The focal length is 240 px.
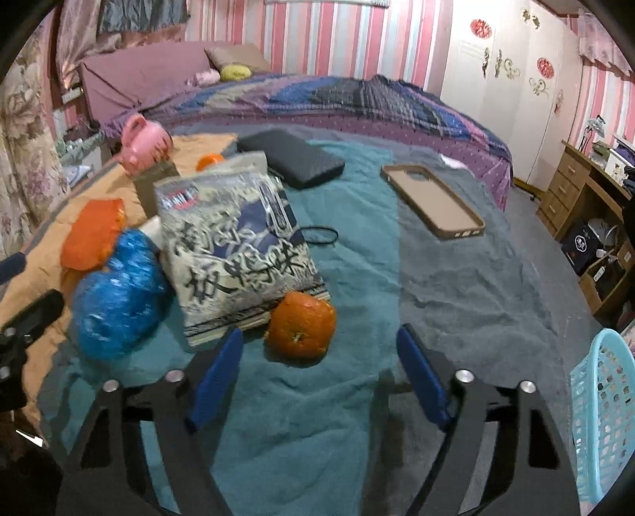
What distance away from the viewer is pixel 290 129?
376 mm

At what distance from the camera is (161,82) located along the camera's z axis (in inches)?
46.95

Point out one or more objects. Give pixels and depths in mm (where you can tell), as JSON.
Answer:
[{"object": "round orange tangerine", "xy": [301, 330], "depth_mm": 127}, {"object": "striped cloth", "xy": [349, 246], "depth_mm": 201}, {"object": "puffy orange plastic bag", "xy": [93, 234]}, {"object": "light-blue plastic mesh basket", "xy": [605, 413]}, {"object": "tan phone case", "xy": [432, 200], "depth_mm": 257}, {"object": "black flat pouch", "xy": [291, 157], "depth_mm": 289}]

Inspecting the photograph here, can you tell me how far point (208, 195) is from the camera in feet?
0.504

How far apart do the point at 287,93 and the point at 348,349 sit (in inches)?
39.14

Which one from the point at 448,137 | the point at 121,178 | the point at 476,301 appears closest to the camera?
the point at 476,301

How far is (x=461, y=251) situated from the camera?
0.201m

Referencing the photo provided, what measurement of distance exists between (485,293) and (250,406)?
194mm

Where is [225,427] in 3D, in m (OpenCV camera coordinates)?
(-0.048, 0.085, 0.098)

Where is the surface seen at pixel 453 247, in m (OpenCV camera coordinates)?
(0.127, -0.013, 0.204)

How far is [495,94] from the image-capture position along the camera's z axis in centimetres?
132.5

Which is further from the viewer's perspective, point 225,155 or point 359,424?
point 225,155

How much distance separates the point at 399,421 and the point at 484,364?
71mm

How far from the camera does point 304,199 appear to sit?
9.84 inches

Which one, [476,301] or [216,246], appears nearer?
[216,246]

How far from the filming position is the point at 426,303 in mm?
166

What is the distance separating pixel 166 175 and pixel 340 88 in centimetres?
102.8

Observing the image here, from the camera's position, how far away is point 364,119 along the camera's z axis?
2.361 feet
